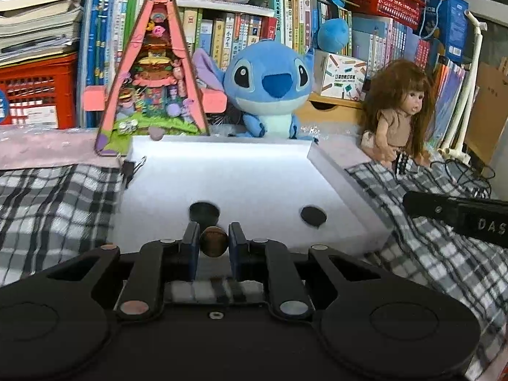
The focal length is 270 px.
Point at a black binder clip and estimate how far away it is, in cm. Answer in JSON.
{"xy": [131, 168], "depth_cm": 30.6}
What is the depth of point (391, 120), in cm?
48.5
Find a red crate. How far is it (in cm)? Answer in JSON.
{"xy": [24, 93], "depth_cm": 38.3}
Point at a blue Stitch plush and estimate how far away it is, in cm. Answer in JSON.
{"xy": [268, 86], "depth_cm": 38.3}
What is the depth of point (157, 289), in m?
0.067
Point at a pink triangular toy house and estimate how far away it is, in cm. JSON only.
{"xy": [154, 78], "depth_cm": 36.3}
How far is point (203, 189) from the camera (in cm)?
33.2
